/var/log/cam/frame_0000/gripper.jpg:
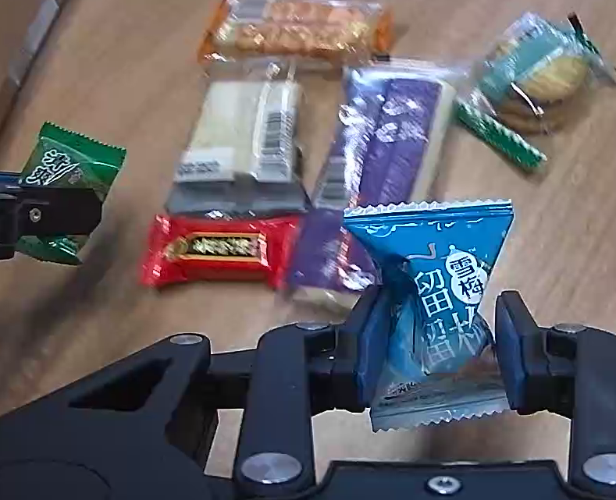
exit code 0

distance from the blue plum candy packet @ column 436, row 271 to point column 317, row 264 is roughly 10.2 centimetres
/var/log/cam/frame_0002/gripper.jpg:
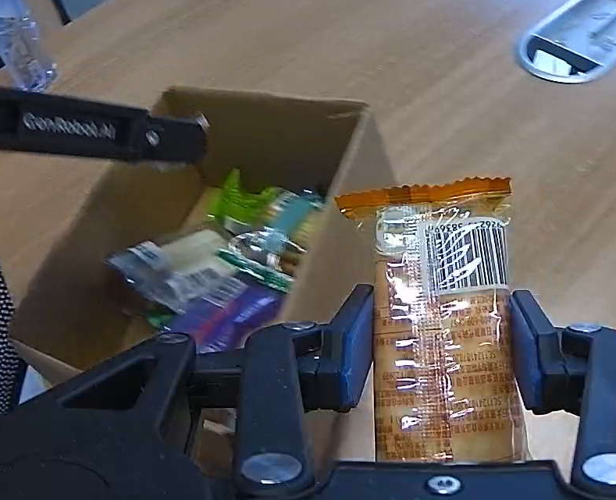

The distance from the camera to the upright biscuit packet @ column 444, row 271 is 13.1 centimetres.
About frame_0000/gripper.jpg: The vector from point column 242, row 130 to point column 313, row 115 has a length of 3.9 centimetres.
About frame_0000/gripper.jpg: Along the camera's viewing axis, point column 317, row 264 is 23.3 centimetres out.
